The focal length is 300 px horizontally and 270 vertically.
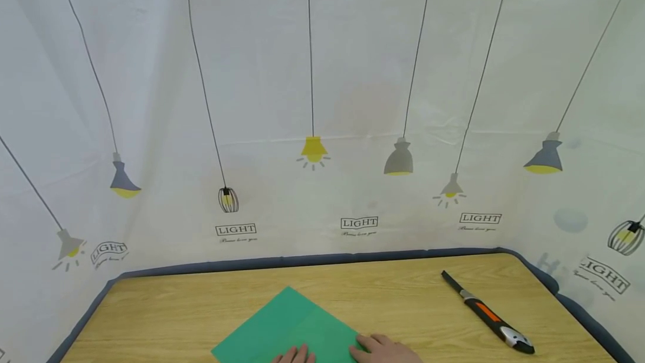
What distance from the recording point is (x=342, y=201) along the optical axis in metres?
0.680

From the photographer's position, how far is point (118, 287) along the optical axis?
2.231 ft

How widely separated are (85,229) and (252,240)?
0.343 meters

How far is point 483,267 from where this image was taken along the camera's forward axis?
720 millimetres

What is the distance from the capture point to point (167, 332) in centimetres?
56.9

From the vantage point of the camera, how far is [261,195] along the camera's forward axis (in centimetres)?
65.0

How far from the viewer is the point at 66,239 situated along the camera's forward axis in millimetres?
509

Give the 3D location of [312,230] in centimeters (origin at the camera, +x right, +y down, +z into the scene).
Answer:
(-2.5, 13.2, 71.3)

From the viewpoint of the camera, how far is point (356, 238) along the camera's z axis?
0.731 meters

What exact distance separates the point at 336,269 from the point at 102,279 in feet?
1.766

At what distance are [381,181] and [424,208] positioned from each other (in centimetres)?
13.7

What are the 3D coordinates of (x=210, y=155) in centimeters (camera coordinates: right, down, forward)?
(-22.3, -5.9, 58.8)

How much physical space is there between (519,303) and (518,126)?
403 millimetres

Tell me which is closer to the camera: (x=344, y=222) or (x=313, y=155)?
(x=313, y=155)

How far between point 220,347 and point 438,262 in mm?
550

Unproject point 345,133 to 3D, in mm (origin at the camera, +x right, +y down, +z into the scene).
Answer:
(45, -106, 598)

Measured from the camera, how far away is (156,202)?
61.4 centimetres

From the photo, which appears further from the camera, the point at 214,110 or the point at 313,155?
the point at 313,155

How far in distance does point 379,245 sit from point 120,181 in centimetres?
59.5

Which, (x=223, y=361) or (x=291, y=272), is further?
(x=291, y=272)

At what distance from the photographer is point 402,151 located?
0.633 meters
